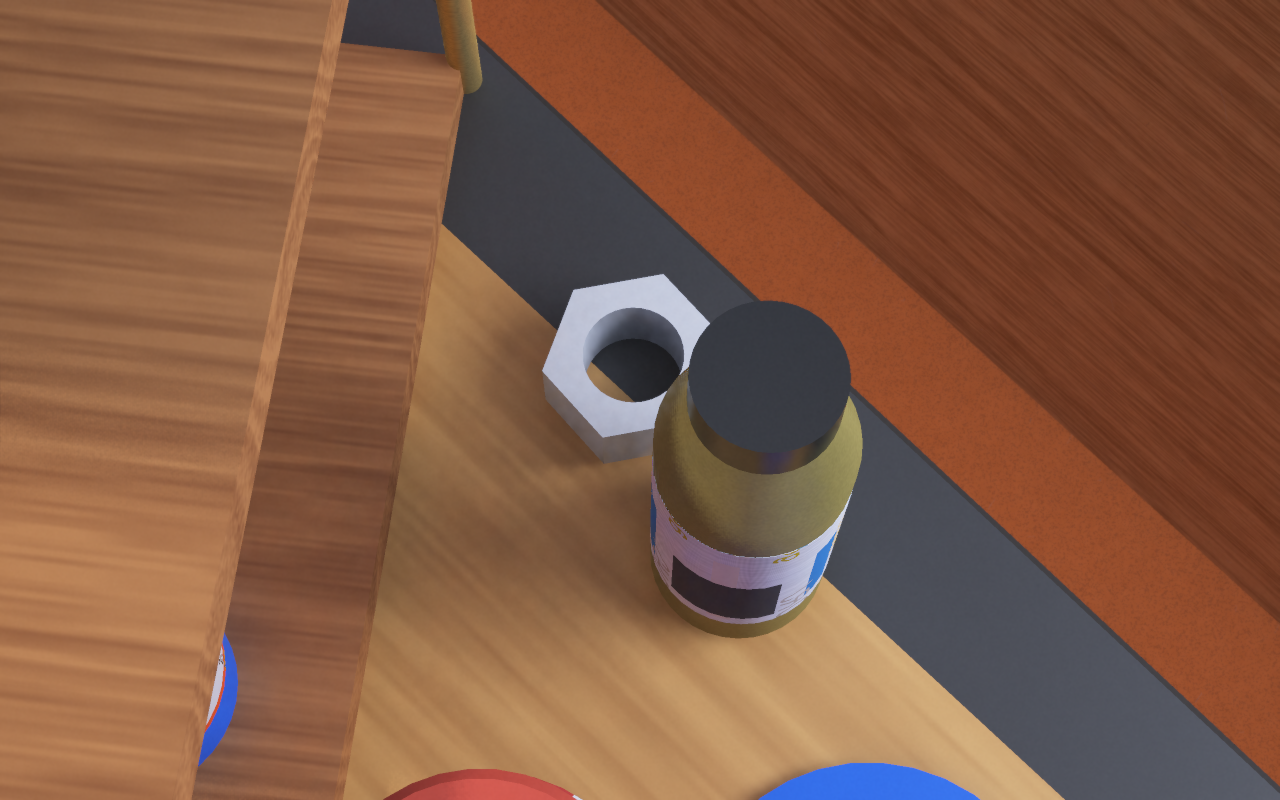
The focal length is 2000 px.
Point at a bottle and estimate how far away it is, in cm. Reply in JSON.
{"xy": [752, 469], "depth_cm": 37.3}
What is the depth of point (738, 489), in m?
0.38
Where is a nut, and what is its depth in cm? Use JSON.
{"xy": [600, 328], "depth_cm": 48.7}
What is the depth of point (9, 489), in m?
0.32
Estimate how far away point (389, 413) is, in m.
0.48
